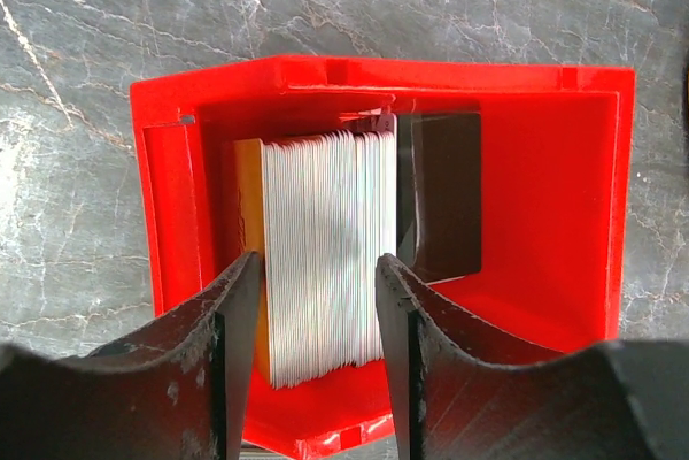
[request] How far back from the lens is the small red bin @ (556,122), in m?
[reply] 0.191 metres.
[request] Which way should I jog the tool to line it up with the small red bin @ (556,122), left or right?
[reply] Right.
